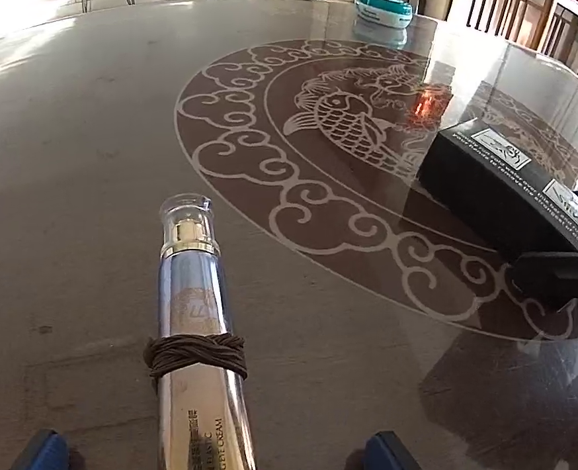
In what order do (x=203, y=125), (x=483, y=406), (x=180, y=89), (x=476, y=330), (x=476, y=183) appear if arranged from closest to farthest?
(x=483, y=406) → (x=476, y=330) → (x=476, y=183) → (x=203, y=125) → (x=180, y=89)

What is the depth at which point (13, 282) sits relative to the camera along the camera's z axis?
13.8 centimetres

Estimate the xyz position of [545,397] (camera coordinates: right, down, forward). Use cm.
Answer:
(11.4, 6.0, 14.0)

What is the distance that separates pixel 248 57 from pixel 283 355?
264 millimetres

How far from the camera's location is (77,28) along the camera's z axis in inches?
14.92

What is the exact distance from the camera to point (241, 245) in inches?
6.58

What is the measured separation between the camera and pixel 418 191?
0.703ft

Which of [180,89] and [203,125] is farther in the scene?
[180,89]

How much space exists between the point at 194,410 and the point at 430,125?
0.256 m

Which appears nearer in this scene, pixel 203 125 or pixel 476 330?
pixel 476 330

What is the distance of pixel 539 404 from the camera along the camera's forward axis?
136mm

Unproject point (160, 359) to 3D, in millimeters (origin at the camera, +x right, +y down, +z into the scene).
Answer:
(-35, 34, 104)

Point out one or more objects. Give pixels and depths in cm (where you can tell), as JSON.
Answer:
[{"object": "brown hair tie", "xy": [195, 357]}, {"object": "gold eye-cream tube", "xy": [209, 461], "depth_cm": 8.5}]

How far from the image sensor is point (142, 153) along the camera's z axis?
206 millimetres

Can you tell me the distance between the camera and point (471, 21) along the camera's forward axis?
208.6 cm

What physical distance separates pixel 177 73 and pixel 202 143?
0.105 metres

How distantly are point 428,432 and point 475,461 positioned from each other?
0.022 m

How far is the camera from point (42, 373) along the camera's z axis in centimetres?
11.4
